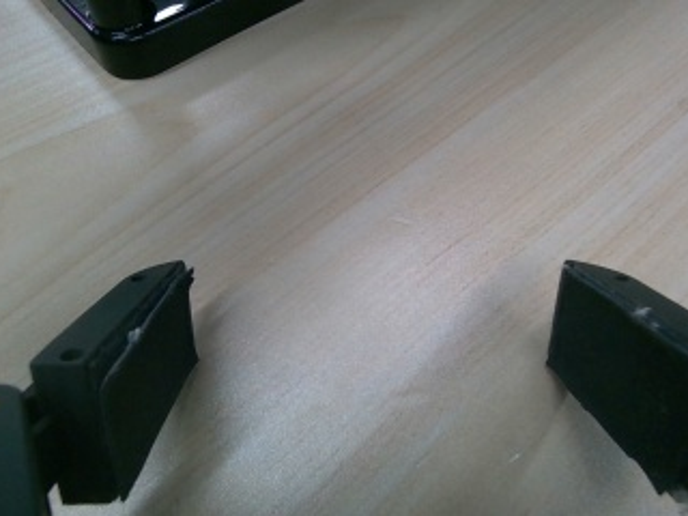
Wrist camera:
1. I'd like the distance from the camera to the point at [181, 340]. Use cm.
8.5 cm.
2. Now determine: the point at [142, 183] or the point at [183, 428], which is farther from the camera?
The point at [142, 183].
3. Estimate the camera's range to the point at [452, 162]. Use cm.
13.1 cm.
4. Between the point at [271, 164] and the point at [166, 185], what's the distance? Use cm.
2.9 cm.
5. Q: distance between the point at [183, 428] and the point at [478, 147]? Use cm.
10.5 cm.
